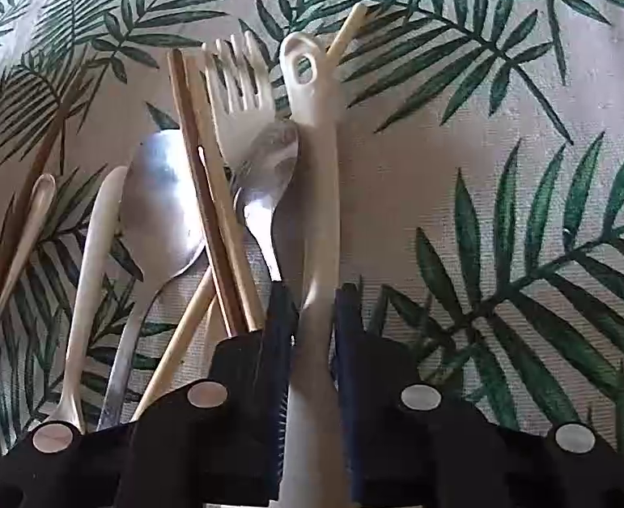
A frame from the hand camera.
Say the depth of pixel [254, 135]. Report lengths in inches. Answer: 6.5 in
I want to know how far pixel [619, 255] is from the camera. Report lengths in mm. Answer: 118 mm
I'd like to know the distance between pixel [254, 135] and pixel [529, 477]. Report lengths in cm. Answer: 13.3 cm
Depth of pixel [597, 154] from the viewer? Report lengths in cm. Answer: 12.9 cm
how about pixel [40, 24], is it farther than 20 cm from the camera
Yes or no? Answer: yes
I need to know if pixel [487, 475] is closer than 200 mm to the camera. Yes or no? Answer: yes
